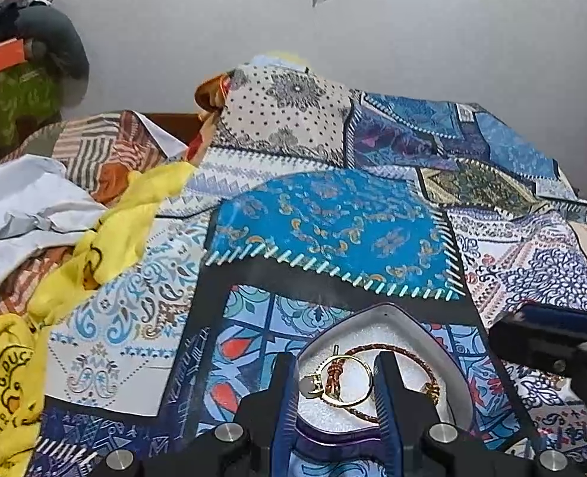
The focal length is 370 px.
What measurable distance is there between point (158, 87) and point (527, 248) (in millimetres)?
1529

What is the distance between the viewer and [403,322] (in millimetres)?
212

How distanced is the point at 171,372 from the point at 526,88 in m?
1.81

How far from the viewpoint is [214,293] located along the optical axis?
0.837ft

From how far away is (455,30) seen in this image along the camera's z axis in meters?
1.24

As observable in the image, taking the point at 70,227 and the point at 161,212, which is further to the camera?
the point at 70,227

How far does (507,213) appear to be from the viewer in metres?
0.41

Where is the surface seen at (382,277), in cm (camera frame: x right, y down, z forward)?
(7.3, 3.2, 29.4)

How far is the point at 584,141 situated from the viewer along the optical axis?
1476 millimetres

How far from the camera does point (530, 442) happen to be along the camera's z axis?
0.14 metres

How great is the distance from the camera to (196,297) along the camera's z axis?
0.26 m

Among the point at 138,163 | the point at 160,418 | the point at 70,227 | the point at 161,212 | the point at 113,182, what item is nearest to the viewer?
the point at 160,418

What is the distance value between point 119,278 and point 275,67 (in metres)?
0.53

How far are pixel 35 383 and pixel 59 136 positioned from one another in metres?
0.86

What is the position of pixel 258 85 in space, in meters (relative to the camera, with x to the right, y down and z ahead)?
(-0.067, -0.272, 0.612)

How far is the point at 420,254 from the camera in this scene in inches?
12.36

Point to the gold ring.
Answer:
(344, 380)

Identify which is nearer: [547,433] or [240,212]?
[547,433]
